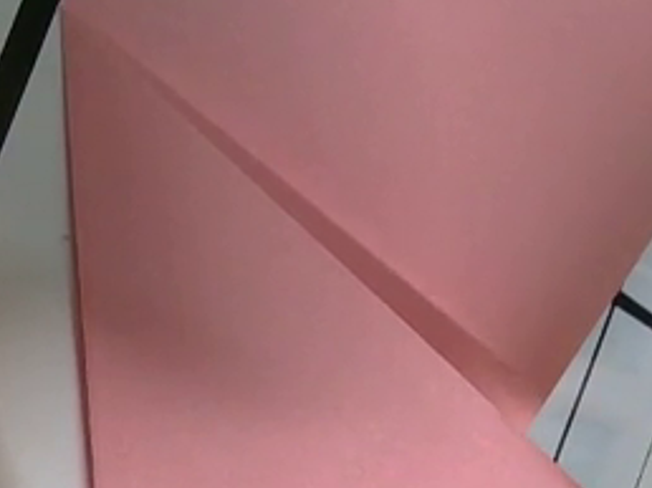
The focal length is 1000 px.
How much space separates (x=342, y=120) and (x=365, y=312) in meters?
0.027

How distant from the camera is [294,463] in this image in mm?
133

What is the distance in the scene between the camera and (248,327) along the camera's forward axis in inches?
4.71

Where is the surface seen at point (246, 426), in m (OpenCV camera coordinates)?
(-0.010, 0.022, 0.124)

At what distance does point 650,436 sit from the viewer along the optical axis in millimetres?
335

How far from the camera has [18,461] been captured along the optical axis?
0.324 feet

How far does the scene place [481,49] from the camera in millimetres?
148

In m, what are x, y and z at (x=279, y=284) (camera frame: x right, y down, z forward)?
(-0.006, 0.005, 0.122)

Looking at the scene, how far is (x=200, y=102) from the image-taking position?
4.11 inches

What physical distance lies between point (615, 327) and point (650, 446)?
95 mm

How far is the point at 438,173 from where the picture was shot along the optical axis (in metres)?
0.148

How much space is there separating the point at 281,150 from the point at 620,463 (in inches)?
8.95

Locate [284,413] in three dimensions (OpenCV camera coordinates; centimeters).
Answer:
(-0.6, 2.2, 12.9)

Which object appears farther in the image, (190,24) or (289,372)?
(289,372)

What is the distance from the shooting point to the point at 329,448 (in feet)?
0.451

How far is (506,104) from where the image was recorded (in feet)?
0.527

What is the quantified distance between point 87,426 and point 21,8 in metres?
0.046
